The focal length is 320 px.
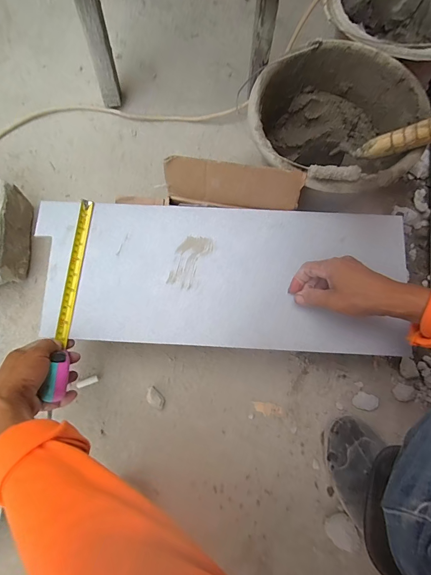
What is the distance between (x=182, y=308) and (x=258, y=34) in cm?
57.2

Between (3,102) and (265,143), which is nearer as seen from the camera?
(265,143)

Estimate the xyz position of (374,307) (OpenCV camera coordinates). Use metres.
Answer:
(0.196, 0.024, 0.392)

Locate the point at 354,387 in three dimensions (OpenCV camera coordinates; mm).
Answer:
(248, 179, 566)

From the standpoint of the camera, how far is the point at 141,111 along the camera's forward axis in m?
0.75

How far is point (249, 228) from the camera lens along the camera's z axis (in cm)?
51.4

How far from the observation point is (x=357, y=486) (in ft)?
1.60

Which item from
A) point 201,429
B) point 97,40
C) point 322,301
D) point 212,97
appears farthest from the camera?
point 212,97

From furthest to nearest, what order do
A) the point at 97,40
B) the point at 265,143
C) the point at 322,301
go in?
the point at 97,40 → the point at 265,143 → the point at 322,301

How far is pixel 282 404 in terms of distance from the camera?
0.56 metres

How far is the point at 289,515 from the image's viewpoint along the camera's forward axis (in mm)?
508

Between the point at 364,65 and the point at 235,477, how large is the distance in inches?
28.84

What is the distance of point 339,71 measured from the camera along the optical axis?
567mm

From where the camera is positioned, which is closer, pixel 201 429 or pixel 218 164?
pixel 218 164

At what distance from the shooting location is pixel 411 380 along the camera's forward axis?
0.56 m

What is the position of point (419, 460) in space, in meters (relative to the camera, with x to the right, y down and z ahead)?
(0.144, 0.122, 0.224)

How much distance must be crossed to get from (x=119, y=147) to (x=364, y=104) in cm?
52.0

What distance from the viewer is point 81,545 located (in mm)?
237

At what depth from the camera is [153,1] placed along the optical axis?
2.803ft

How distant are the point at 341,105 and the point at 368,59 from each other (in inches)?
3.03

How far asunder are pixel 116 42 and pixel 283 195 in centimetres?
69.6

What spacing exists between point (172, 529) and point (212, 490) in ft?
0.97

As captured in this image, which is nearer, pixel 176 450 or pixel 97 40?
pixel 176 450
